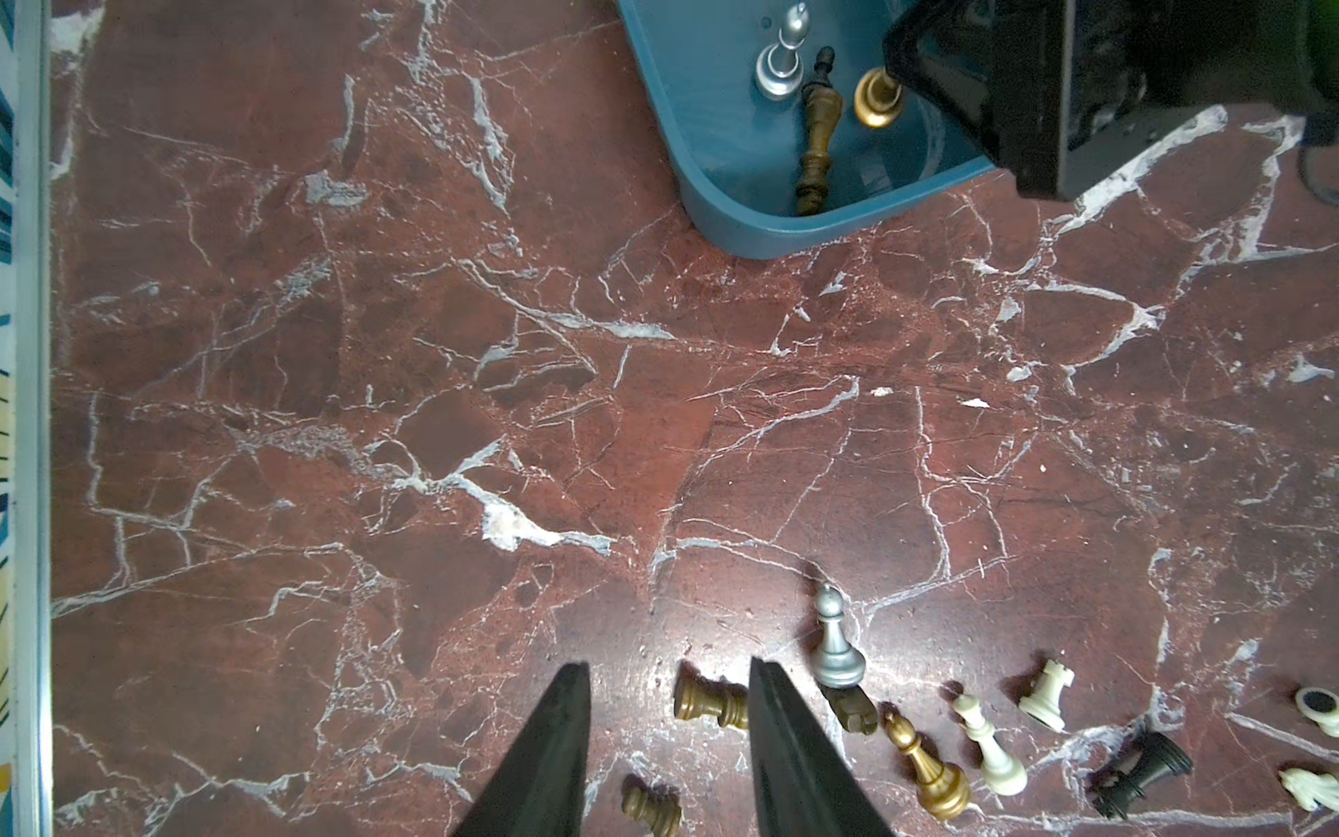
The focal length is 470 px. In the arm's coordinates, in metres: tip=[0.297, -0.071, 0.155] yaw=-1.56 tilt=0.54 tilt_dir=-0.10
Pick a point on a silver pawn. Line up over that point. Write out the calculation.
Silver pawn: pixel (834, 660)
Going straight down, the gripper lands at: (651, 542)
Offset right in the picture ≈ 0.085 m
Offset up in the picture ≈ -0.049 m
Picture right, in the arm's axes = (cos(yaw), sin(yaw)) = (cos(-1.56), sin(-1.56)) = (0.011, -1.000)
Picture up, in the arm's axes = (-sin(yaw), cos(yaw)) = (1.000, 0.011)
Move = offset right × picture right + offset up × picture up = 0.085 × (0.011, -1.000) + (-0.049) × (1.000, 0.011) = (-0.048, -0.086) m
New position = tip + move = (0.297, -0.071) + (-0.048, -0.086) = (0.249, -0.157) m
Length of the move = √((-0.048)² + (-0.086)²) = 0.098 m
Lined up to begin with (within 0.02 m)? 0.098 ≥ 0.02, so no
